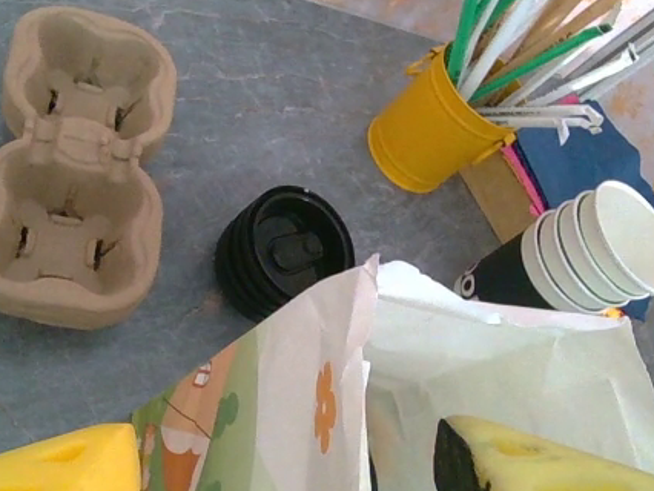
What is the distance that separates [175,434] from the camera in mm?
282

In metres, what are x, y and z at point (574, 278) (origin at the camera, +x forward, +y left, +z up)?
(0.453, -0.179, -0.024)

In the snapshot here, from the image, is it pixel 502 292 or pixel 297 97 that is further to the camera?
pixel 297 97

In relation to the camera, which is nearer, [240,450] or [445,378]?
[240,450]

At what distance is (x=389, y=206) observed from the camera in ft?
1.87

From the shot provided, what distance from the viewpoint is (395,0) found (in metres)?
0.70

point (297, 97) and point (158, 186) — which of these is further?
point (297, 97)

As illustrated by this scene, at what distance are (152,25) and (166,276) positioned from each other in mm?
235

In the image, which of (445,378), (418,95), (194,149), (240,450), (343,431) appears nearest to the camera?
(343,431)

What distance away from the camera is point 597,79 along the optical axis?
491 mm

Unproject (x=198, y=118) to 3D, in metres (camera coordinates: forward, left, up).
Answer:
(0.495, 0.107, 0.106)

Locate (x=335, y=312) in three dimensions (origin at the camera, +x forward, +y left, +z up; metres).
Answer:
(0.182, -0.002, -0.020)

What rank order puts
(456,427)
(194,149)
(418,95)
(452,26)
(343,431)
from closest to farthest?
(456,427) < (343,431) < (194,149) < (418,95) < (452,26)

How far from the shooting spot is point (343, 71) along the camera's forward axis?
24.29 inches

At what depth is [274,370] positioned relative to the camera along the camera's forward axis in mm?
208

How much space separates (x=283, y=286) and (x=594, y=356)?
0.689 ft

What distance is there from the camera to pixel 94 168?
13.95 inches

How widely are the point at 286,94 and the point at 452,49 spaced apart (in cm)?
15.4

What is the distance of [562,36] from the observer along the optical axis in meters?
0.51

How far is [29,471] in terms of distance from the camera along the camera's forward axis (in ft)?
0.24

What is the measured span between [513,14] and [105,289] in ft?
1.19

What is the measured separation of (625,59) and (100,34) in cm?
39.3

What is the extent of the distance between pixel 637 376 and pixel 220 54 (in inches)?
17.26
